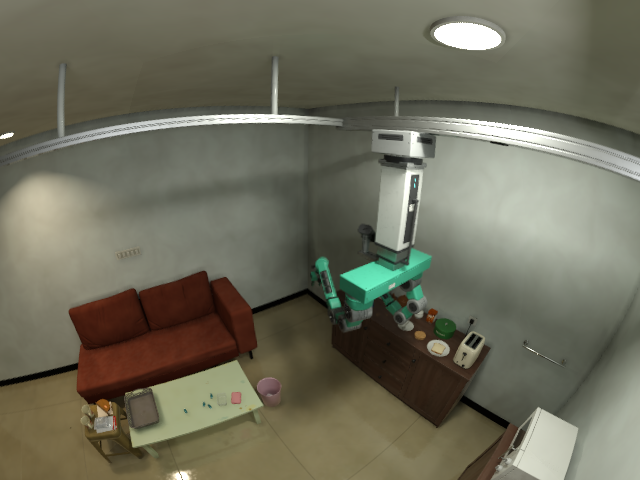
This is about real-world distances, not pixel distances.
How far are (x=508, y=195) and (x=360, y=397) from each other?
2280mm

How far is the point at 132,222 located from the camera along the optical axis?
2226 mm

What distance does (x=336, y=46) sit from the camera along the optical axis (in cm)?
86.4

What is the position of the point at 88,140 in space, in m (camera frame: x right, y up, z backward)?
(-0.842, 0.362, -0.639)

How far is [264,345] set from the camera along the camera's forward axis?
3001 millimetres

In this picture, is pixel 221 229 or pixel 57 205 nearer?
pixel 57 205

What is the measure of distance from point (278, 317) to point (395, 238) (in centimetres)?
272.8

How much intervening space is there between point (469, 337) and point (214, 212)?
2812 mm

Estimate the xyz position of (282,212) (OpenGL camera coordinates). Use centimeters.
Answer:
(-48.8, 35.8, -337.4)

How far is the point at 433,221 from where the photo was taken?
2118mm

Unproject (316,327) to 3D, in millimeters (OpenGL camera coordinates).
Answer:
(-47, -1166, -3361)

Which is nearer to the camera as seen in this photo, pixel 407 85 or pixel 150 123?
pixel 150 123

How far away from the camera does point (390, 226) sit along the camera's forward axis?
1228 mm

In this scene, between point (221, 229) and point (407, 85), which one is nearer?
point (407, 85)

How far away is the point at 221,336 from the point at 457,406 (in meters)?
2.63

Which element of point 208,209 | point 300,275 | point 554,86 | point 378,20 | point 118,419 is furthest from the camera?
point 300,275

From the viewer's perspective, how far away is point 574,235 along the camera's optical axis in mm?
1167

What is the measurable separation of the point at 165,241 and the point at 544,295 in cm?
354.8

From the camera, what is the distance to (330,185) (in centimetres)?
310.7

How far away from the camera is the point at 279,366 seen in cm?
269.7

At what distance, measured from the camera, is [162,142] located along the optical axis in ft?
7.17

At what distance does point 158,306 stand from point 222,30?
2753 millimetres

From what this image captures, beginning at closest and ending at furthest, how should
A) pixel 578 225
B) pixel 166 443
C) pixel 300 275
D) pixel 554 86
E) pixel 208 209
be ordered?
pixel 554 86 < pixel 578 225 < pixel 166 443 < pixel 208 209 < pixel 300 275
